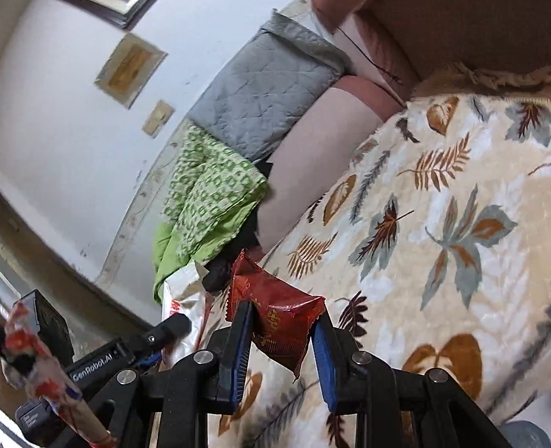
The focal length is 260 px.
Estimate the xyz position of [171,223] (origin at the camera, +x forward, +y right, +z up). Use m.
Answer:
(1.073, -0.456, 0.006)

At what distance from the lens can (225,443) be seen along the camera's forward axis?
1.100 ft

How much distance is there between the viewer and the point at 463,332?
0.645 ft

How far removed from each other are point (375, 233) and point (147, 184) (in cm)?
108.8

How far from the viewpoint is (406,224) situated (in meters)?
0.386

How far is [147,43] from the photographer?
0.882 metres

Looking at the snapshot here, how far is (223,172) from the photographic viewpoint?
34.72 inches

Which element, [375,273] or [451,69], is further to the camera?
[451,69]

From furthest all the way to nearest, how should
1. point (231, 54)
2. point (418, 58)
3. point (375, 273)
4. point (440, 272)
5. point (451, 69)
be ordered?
point (231, 54) > point (418, 58) > point (451, 69) > point (375, 273) > point (440, 272)

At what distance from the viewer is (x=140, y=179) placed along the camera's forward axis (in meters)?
1.137

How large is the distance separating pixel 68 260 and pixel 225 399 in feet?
5.660

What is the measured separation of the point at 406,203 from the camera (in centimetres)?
41.8

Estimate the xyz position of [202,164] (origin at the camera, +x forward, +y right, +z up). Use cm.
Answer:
(103.7, -30.6, 25.3)

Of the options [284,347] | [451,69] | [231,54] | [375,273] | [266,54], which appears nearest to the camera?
[284,347]

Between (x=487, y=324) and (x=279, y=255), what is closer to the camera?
(x=487, y=324)

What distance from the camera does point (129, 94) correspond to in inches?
38.34

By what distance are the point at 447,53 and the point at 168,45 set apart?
1.100 metres

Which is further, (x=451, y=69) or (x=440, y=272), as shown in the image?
(x=451, y=69)

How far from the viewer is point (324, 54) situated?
78.2 centimetres

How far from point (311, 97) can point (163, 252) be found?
900 mm

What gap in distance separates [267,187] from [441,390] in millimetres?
843

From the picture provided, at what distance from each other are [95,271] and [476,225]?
1.770 m

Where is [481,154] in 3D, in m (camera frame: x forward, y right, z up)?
(0.305, 0.328, 0.118)
